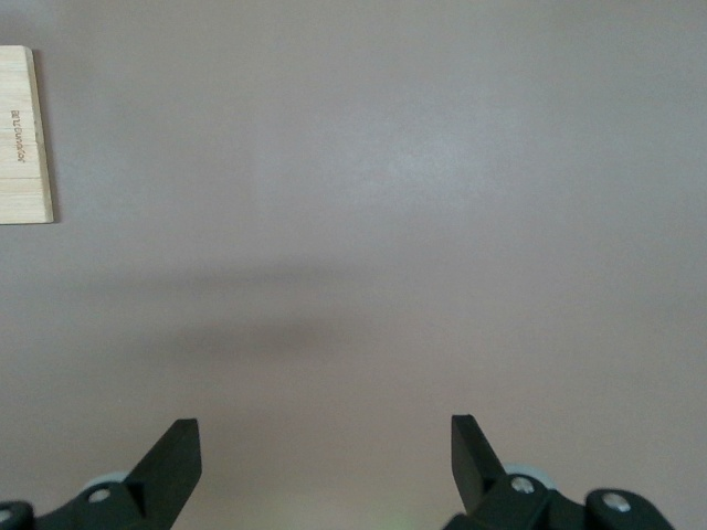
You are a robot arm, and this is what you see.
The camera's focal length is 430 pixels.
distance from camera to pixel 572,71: 0.604 m.
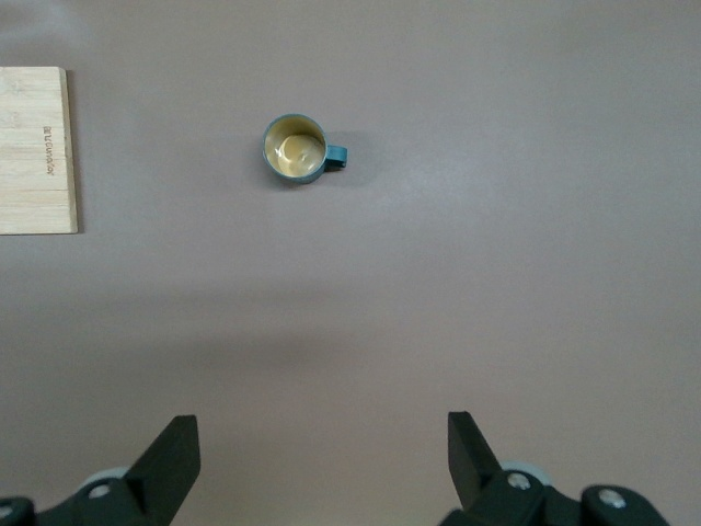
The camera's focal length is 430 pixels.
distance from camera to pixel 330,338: 0.652 m.
